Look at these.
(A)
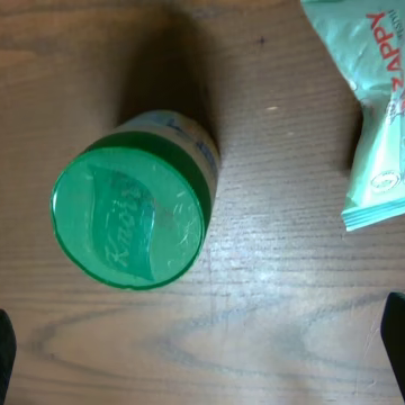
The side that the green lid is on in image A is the left.
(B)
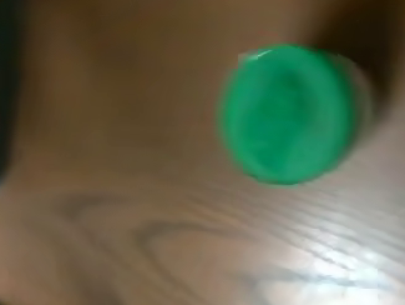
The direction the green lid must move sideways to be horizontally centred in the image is left.
